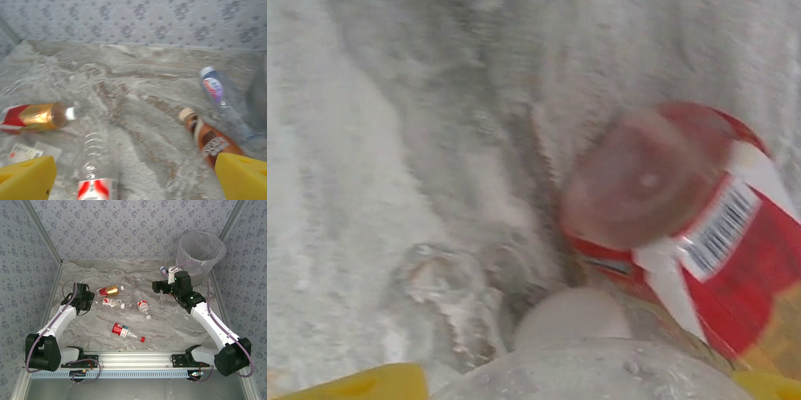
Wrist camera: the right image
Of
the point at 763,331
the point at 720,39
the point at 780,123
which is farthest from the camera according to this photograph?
the point at 780,123

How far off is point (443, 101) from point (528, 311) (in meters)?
0.089

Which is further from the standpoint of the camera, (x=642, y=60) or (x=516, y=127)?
(x=642, y=60)

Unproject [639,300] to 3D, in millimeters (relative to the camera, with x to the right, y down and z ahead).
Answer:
(39, 37, 200)

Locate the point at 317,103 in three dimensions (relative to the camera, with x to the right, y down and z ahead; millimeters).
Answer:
(-63, -28, 163)

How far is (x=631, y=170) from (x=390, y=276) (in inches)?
3.49

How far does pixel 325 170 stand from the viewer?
0.550 feet

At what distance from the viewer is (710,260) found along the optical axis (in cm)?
16.6

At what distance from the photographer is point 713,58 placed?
238mm

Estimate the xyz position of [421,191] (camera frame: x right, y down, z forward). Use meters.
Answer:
(-0.037, -0.003, 0.184)

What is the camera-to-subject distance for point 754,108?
259 millimetres

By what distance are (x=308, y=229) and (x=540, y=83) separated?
91 mm

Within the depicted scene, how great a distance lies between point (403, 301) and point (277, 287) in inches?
1.56

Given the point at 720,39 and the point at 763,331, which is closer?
the point at 763,331

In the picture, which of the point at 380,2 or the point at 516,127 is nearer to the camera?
the point at 380,2

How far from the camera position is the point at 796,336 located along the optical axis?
20.1 cm

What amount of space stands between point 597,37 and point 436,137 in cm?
7.3

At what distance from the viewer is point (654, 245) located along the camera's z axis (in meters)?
0.162

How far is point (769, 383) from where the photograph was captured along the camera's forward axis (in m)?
0.079

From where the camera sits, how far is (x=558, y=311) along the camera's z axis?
0.650 feet

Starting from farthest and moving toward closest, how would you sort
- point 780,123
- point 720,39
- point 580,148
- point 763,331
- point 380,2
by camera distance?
1. point 780,123
2. point 720,39
3. point 580,148
4. point 763,331
5. point 380,2

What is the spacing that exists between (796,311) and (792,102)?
12.5 centimetres

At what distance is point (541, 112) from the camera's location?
0.200 m
